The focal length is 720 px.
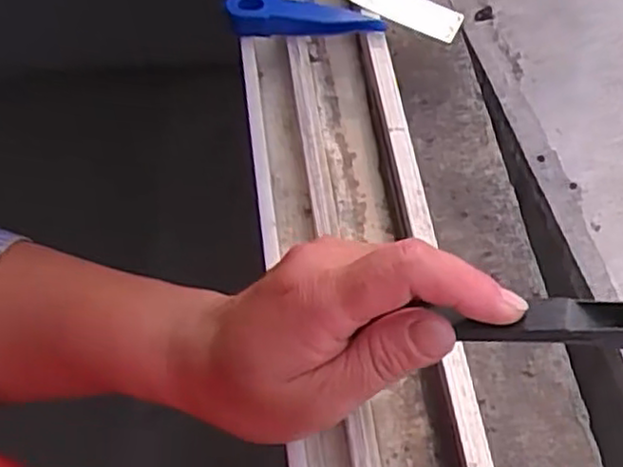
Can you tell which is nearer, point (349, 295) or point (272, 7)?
point (349, 295)

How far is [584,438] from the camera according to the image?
0.305 meters

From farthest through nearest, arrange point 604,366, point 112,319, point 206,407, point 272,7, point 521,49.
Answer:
point 521,49
point 604,366
point 272,7
point 112,319
point 206,407

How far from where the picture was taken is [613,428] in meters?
2.170

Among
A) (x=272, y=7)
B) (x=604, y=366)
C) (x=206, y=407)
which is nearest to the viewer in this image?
(x=206, y=407)

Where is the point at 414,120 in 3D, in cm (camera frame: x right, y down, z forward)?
(5.9, -6.4, 40.7)

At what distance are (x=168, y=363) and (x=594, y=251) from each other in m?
2.355

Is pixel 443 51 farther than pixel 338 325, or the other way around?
pixel 443 51

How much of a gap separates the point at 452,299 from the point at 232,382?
0.268ft

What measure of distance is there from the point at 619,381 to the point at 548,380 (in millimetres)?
2068

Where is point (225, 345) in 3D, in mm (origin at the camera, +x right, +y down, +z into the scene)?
(-31, 41, 261)

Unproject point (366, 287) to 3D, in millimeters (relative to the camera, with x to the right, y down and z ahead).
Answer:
(17, 17, 227)

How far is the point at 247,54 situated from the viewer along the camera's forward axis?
16.09 inches

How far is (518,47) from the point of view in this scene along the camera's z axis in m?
2.713

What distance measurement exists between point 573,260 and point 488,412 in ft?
6.807

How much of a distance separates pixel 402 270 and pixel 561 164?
249.2 centimetres

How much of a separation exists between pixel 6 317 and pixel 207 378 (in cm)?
10.4

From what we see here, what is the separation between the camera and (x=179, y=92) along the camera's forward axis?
1118 millimetres

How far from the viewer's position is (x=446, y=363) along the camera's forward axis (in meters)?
0.290

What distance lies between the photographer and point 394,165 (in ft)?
1.187

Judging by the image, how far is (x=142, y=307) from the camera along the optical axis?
1.007 feet

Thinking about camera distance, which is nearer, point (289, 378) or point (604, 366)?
point (289, 378)

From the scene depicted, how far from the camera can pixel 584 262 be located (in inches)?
92.86
